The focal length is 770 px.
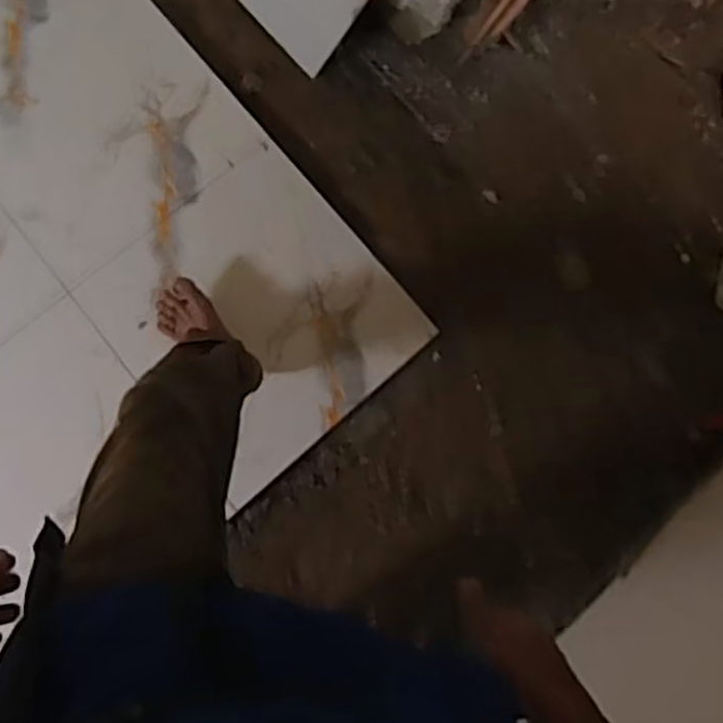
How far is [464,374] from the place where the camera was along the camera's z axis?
1.592 m

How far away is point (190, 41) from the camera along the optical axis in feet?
4.932

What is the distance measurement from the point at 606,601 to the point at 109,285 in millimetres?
1030

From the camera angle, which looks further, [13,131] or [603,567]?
[603,567]

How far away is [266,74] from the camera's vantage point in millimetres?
1536

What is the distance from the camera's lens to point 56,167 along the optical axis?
1361mm

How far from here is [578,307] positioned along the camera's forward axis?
1.605 metres

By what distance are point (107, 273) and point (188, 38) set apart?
1.815 ft

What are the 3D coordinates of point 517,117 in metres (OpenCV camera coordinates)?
(0.327, -0.526, 1.649)

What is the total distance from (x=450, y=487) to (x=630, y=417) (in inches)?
13.77

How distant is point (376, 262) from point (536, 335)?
0.338m

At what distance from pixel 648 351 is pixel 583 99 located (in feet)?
1.778

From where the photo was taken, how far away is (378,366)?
1531 millimetres

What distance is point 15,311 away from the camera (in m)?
1.320

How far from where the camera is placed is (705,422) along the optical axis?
1511 millimetres

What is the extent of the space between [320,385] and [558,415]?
1.474 ft

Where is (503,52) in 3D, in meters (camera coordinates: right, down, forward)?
(0.303, -0.664, 1.622)

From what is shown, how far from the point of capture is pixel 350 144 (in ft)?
5.179

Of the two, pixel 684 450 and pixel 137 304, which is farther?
pixel 684 450

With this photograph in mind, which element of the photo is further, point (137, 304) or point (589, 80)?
point (589, 80)

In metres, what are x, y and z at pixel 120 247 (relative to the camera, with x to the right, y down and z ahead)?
(-0.450, -0.212, 1.371)
